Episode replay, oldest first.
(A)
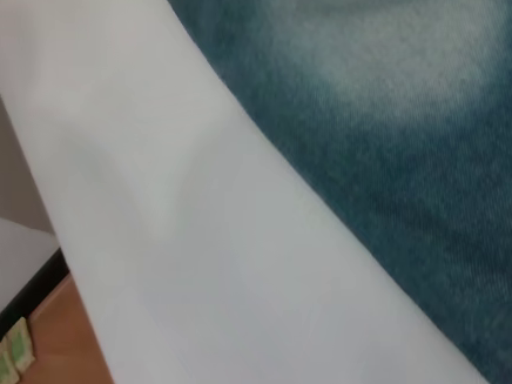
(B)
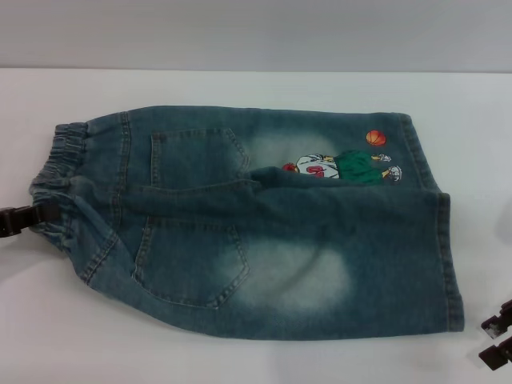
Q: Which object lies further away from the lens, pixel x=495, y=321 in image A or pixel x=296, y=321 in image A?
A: When pixel x=495, y=321 in image A and pixel x=296, y=321 in image A are compared by camera distance, the farther is pixel x=296, y=321 in image A.
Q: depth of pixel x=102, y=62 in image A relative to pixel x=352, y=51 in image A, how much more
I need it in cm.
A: The depth offset of pixel x=102, y=62 in image A relative to pixel x=352, y=51 in image A is 10.1 centimeters.
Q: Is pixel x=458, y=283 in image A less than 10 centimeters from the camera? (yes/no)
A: no
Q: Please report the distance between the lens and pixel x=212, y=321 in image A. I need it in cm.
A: Measured from the camera, pixel x=212, y=321 in image A is 29.0 centimeters away.
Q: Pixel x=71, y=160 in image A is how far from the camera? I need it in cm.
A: Looking through the camera, pixel x=71, y=160 in image A is about 38.3 centimeters away.
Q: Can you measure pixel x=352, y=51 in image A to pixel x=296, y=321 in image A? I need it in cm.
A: The actual distance between pixel x=352, y=51 in image A and pixel x=296, y=321 in image A is close to 11.3 centimeters.
